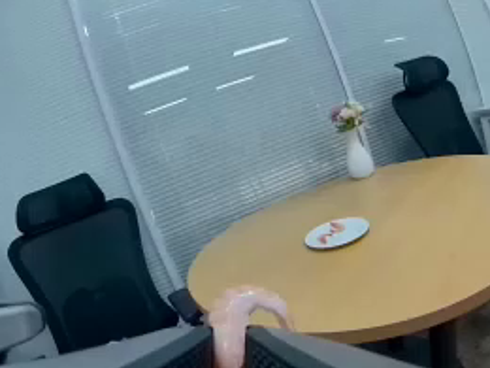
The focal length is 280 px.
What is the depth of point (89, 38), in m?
1.131
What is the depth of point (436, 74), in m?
1.185
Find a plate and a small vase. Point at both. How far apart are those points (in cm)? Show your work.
Plate: pixel (345, 231), depth ≈ 63.6 cm
Small vase: pixel (362, 167), depth ≈ 106.7 cm
Offset in the image plane ≈ 31.7 cm
Depth offset = 106.7 - 63.6 = 43.1 cm
Distance = sqrt(offset in the image plane^2 + depth offset^2) = sqrt(31.7^2 + 43.1^2) = 53.5 cm
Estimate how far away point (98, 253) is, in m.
1.036
